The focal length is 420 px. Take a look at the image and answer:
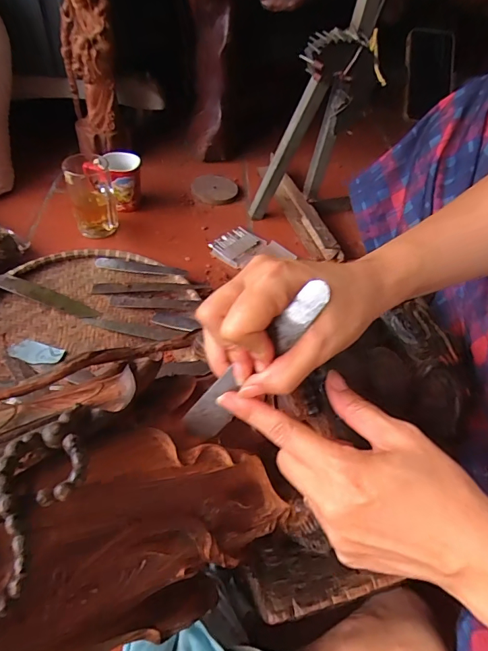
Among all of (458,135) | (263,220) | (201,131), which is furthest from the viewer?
(201,131)

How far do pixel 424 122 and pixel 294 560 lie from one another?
51.0 centimetres

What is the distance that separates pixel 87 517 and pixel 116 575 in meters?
0.040

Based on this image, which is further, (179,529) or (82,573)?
(179,529)

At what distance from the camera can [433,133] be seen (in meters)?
0.499

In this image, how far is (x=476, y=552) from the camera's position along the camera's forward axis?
212 millimetres

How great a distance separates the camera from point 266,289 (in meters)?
0.232

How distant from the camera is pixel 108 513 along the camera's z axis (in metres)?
0.248

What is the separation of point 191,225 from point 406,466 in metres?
0.674

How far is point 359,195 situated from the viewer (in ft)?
1.829

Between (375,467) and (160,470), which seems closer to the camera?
(375,467)

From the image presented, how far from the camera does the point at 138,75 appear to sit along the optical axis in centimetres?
90.6

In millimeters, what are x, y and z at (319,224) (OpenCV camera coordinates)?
(137, -185, 763)

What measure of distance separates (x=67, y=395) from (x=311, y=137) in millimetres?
681

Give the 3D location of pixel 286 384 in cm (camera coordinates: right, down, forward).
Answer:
(2.5, 3.4, 24.7)

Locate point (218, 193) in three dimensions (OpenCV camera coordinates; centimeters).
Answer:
(-5.6, -28.2, 88.5)

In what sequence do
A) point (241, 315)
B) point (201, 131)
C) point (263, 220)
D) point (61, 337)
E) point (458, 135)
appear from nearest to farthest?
point (241, 315) → point (458, 135) → point (61, 337) → point (263, 220) → point (201, 131)

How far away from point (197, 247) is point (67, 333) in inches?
11.23

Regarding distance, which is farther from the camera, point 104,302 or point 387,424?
point 104,302

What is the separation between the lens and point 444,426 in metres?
0.365

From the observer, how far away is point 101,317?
63.5 centimetres

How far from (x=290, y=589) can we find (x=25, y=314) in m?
0.512

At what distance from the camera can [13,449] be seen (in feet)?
0.697
